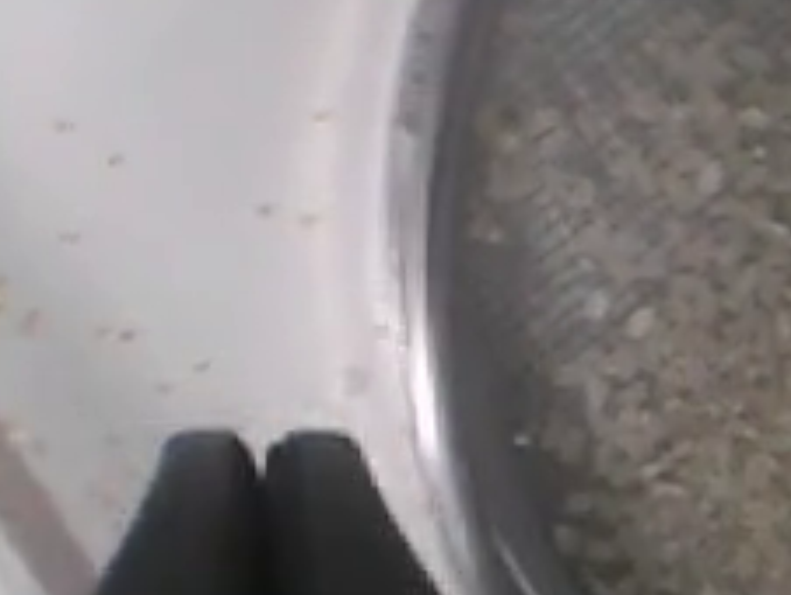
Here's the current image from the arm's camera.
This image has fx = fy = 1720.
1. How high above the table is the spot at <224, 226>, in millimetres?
0 millimeters
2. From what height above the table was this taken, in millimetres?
224 millimeters
